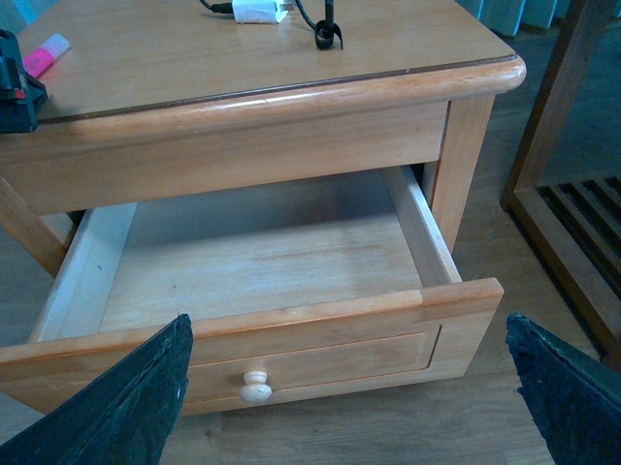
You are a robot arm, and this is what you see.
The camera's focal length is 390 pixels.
<question>From the wrist camera's view, on which side of the gripper, right or left, could another object sit without sharing the pink marker at (49, 52)'s side?</question>
<answer>Right.</answer>
<question>Which horizontal direction in the image must a gripper holding the round pale knob at (255, 392) go to deliver it to the pink marker at (49, 52), left or right?</question>
<answer>Left.</answer>
<question>Using top-left origin pixel coordinates, which of the round pale knob at (255, 392) or the pink marker at (49, 52) has the maximum vertical coordinate?</question>
<answer>The round pale knob.</answer>
